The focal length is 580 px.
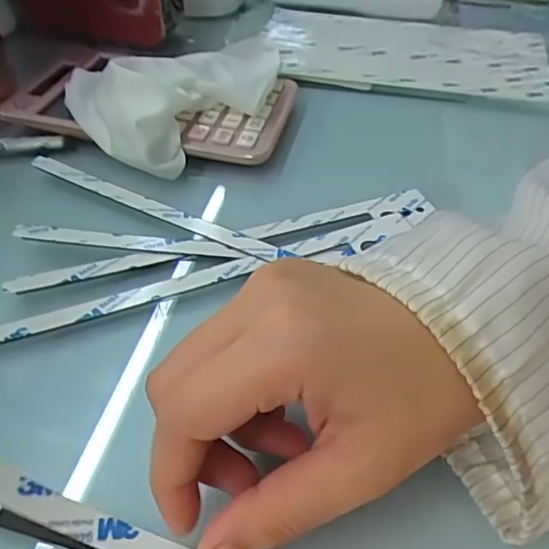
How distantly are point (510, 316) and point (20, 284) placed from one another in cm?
21.6

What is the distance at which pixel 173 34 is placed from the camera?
1.682 ft

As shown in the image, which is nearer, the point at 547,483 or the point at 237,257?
the point at 547,483

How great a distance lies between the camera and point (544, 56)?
1.520 feet

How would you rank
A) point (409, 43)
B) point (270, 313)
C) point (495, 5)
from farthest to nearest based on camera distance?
1. point (495, 5)
2. point (409, 43)
3. point (270, 313)

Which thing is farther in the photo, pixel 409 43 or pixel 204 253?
pixel 409 43

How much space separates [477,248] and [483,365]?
3.8 cm

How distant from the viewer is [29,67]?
531mm

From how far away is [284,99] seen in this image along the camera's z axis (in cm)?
40.2

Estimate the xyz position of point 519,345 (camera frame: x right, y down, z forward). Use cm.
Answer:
(7.3, 2.1, 17.3)

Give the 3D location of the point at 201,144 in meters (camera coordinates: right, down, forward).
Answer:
(-0.045, -0.080, 0.356)

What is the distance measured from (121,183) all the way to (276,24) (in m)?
0.254

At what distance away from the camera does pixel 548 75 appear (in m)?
0.442

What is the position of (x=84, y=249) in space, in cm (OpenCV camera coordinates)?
(-9.7, -1.3, 29.6)

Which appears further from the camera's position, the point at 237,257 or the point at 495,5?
the point at 495,5

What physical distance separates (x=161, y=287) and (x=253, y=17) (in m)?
0.346

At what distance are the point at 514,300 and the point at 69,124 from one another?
0.293 meters

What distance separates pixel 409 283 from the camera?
187 millimetres

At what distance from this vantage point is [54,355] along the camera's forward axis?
263 millimetres

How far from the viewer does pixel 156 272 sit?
0.958 ft

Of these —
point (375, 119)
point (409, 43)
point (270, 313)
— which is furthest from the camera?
point (409, 43)

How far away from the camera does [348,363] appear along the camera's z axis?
0.162 m

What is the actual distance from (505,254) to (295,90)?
27.0cm
